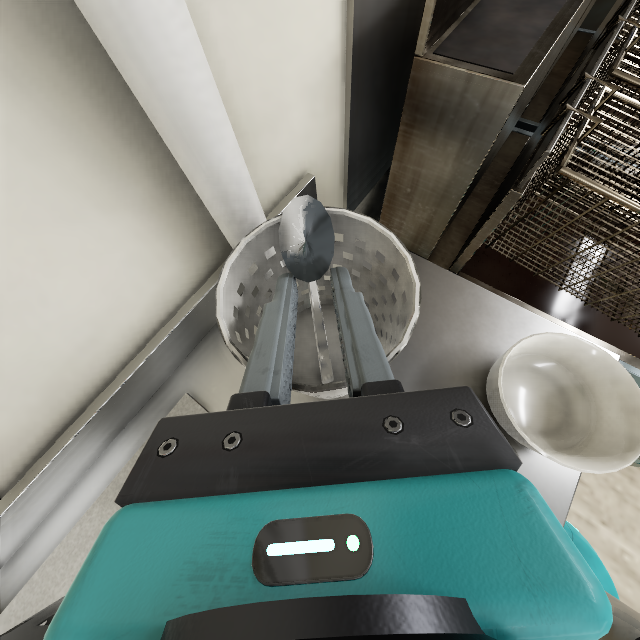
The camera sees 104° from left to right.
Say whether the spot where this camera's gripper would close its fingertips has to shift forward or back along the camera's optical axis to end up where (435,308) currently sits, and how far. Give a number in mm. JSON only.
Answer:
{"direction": "forward", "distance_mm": 100}

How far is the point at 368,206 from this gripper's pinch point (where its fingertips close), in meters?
0.439

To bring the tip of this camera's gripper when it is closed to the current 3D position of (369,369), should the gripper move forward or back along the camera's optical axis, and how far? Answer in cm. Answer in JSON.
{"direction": "back", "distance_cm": 8.3}

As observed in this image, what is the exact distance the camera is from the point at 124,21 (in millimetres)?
89

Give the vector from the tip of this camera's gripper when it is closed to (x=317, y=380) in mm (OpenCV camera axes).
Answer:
(2, 85, 78)

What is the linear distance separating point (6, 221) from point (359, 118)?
343 millimetres

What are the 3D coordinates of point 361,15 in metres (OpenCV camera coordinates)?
(0.038, -0.276, 0.225)

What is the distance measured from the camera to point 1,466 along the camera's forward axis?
7.14 inches

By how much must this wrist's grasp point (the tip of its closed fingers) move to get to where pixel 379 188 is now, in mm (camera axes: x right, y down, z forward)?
(131, -254, 364)

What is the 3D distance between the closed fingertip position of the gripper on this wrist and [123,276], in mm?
140

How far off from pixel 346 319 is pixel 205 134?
0.122 metres

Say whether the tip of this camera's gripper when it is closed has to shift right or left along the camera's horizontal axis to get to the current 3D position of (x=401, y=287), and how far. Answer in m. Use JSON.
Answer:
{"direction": "right", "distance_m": 0.055}

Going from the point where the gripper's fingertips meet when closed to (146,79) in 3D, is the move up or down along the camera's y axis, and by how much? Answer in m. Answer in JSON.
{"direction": "up", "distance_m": 0.076}

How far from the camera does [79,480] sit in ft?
0.758

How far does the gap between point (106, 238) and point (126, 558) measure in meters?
0.183

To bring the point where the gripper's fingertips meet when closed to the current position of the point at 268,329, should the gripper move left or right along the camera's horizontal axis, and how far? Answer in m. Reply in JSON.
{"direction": "left", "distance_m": 0.019}

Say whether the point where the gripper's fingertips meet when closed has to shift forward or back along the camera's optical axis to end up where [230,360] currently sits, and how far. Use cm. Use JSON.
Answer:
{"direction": "forward", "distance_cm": 9.6}

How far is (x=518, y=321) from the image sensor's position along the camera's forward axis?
0.836ft

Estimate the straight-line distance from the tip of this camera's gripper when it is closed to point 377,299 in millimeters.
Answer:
65

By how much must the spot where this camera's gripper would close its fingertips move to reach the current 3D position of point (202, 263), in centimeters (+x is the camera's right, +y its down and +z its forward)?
(-10.8, -2.8, 7.1)
